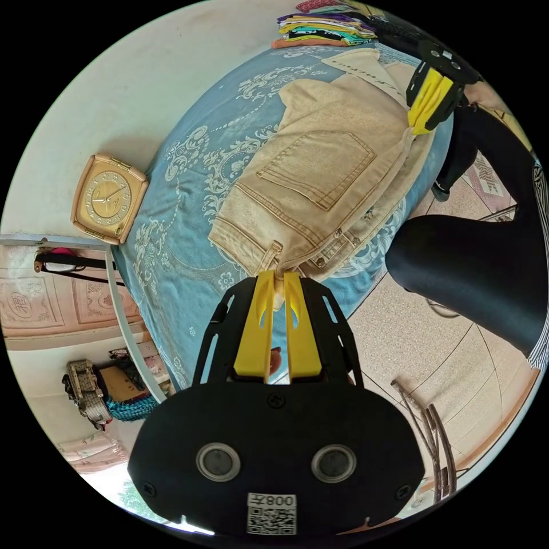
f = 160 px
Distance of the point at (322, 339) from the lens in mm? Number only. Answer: 73
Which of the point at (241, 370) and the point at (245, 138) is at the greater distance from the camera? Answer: point at (245, 138)
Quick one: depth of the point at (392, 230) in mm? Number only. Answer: 182
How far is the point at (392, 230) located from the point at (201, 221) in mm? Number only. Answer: 363
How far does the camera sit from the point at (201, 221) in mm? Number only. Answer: 325
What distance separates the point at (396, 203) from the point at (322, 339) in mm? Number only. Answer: 208
